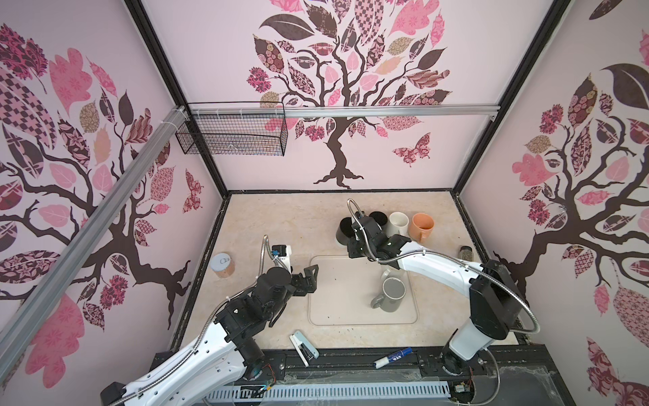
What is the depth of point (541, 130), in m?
0.790
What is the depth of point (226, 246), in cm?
103.6
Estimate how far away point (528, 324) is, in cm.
87.5
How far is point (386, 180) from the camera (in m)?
1.247
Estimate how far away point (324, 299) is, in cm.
87.7
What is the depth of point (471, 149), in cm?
112.3
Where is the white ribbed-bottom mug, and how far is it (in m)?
(398, 223), 1.077 m
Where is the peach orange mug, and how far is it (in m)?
(421, 229), 0.986 m
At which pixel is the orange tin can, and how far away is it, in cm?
(222, 264), 91.9 cm
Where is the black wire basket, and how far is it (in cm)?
(205, 127), 96.5 cm
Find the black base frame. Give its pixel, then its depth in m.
(518, 378), 0.732 m
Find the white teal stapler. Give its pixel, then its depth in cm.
(307, 352), 75.9 cm
